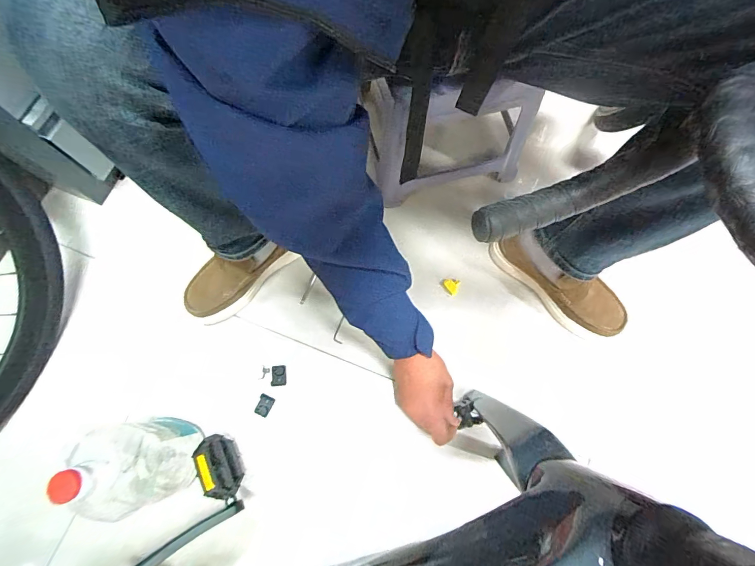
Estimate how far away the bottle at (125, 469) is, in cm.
54.5
